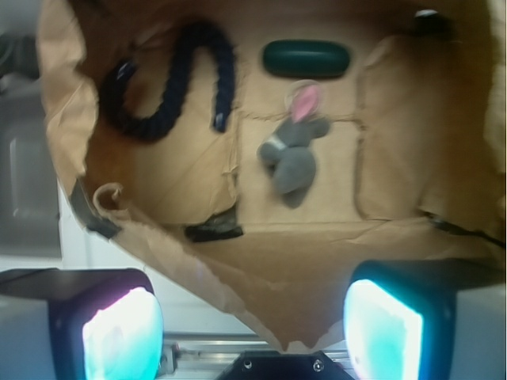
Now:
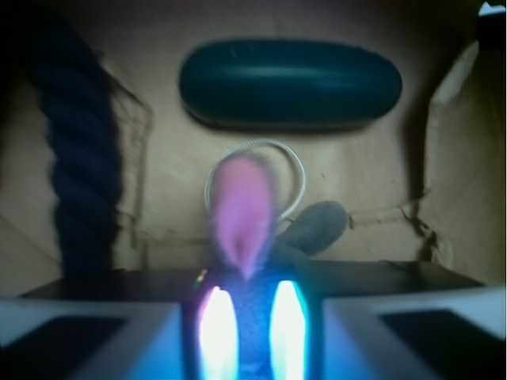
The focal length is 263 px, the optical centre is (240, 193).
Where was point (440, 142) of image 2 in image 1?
[376, 85]
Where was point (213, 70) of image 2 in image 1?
[273, 52]
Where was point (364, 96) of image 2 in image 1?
[330, 62]
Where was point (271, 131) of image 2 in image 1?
[296, 77]
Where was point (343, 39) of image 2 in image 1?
[334, 37]
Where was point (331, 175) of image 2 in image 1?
[321, 97]
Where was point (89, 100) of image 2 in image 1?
[231, 61]
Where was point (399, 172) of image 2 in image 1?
[355, 99]
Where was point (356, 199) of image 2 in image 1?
[331, 109]
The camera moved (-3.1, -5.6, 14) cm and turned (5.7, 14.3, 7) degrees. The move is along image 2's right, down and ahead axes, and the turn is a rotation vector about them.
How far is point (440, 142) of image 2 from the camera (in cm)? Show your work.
In image 1: (376, 85)
Lens distortion: too large to triangulate
Depth: about 9.4 cm
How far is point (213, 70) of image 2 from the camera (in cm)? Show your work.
In image 1: (273, 52)
Lens distortion: small
Corrected for the turn = (273, 52) rotated by (-5.7, -14.3, -7) degrees = (192, 84)
Disparity in x = 192 - 213 = -21 px
Pixels from centre = 192 - 240 = -48 px
Depth = (focal length * move right - pixels from centre * move ahead) / disparity = (263 * (-3.1) - (-48) * 14) / (-21) = (-815.3 - (-672)) / (-21) = -143.3 / (-21) = 6.8 cm
